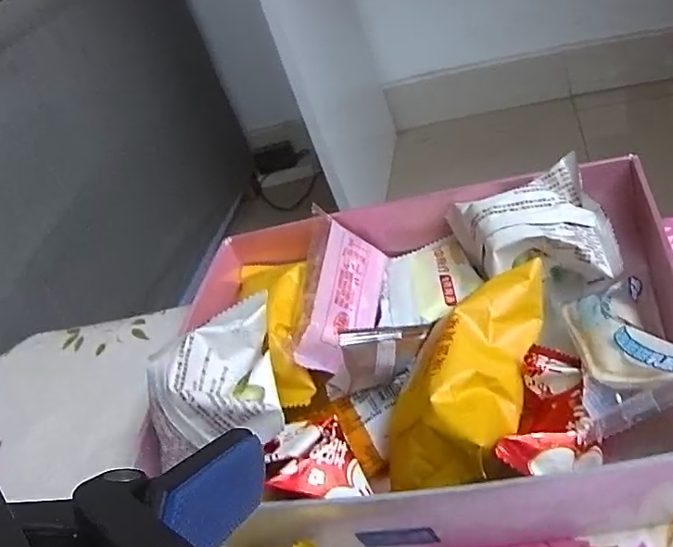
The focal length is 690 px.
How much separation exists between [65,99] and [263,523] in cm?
64.5

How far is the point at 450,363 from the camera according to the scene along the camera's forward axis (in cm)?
26.3

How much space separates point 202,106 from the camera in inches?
42.17

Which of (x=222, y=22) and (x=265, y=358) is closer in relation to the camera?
(x=265, y=358)

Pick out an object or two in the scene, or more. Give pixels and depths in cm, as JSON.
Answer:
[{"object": "big yellow packet", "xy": [472, 371], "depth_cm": 26.2}, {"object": "box", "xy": [472, 510], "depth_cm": 23.3}]

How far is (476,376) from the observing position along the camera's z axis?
26.1 cm

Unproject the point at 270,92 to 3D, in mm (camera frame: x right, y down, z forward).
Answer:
(-123, -314, 1185)

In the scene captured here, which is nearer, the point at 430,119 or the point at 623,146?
the point at 623,146

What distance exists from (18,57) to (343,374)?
0.577 meters

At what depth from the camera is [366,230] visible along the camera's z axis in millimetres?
401

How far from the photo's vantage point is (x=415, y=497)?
23.3 cm

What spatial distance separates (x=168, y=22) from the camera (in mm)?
989

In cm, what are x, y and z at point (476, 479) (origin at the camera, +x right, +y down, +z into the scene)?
(4.9, 7.5, 23.9)

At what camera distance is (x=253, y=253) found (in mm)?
423

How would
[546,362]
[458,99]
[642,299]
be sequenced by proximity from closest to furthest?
1. [546,362]
2. [642,299]
3. [458,99]

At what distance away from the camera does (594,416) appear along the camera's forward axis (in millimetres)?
237

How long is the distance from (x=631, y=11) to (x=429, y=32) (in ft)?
1.158

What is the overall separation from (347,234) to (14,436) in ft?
0.857
